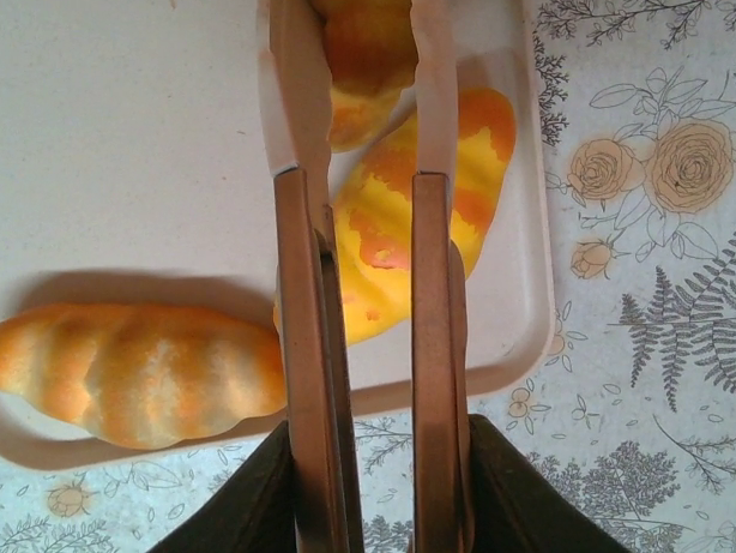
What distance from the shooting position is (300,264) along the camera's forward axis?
0.084 meters

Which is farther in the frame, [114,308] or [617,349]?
[617,349]

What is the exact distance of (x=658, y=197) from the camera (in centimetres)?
20.6

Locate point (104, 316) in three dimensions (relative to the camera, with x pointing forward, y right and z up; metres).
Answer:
(0.190, -0.108, -0.016)

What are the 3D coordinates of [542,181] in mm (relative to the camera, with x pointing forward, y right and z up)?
(192, 72, 39)

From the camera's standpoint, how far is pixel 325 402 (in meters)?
0.078

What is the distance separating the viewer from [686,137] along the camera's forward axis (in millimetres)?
200

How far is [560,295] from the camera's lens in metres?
0.216

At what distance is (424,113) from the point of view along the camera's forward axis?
92mm

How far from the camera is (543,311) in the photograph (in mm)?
211

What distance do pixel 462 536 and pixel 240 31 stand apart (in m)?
0.188

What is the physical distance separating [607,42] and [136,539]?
1.070ft

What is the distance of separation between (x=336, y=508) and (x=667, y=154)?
0.207 m

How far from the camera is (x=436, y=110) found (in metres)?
0.092

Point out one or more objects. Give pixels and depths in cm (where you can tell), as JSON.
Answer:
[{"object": "braided roll", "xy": [130, 370], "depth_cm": 17.9}, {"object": "small golden pastry", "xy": [363, 52]}, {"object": "yellow-orange croissant", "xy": [465, 208], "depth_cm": 16.6}]

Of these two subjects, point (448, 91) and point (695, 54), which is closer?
point (448, 91)

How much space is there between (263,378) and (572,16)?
0.632ft

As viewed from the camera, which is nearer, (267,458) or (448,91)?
(267,458)
